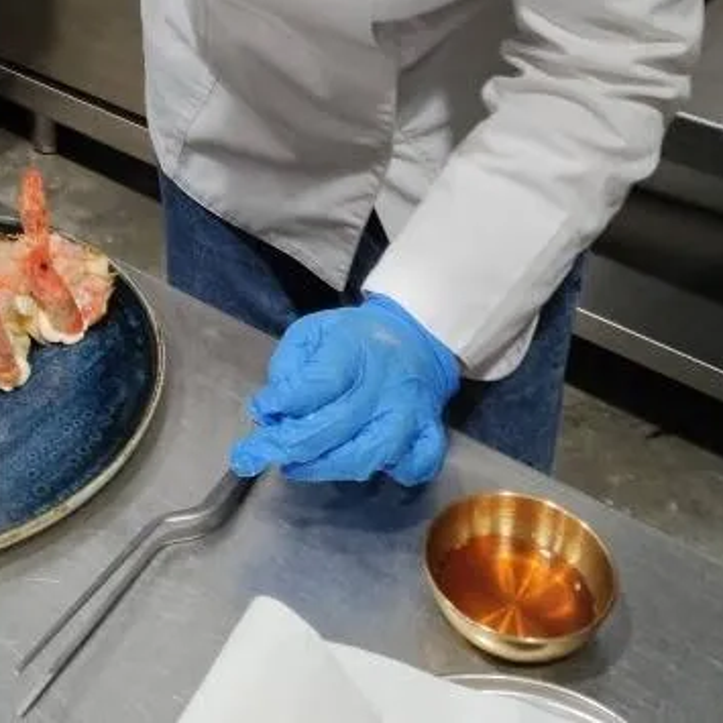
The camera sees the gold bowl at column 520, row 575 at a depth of 100.4 cm.
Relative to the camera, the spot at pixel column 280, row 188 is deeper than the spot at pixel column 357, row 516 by 26.9 cm.
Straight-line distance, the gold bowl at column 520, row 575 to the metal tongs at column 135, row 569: 20.0 cm.
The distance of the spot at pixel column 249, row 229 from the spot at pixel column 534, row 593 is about 42.8 cm.
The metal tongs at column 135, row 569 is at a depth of 101.9 cm.
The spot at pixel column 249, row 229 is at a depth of 135.5 cm.
